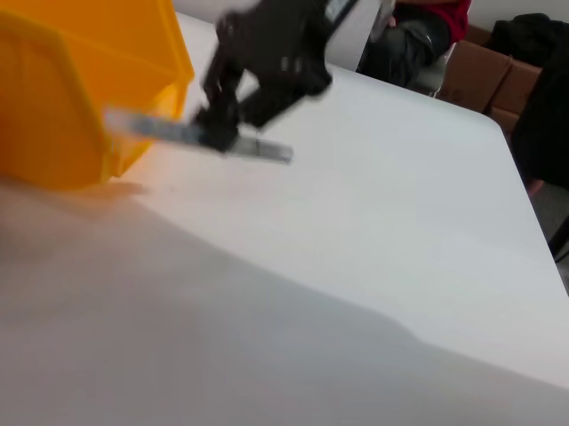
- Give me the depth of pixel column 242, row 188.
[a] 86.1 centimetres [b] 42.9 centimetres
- [b]
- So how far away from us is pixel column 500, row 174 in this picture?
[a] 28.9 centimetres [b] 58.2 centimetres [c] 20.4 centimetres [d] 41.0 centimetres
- [b]
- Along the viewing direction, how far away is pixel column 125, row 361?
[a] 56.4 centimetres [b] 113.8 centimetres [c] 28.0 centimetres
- [c]
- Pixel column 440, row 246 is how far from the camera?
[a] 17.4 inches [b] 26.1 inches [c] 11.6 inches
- [a]
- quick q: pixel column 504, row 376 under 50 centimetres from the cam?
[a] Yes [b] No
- [a]
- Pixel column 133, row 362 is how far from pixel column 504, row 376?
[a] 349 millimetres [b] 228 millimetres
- [b]
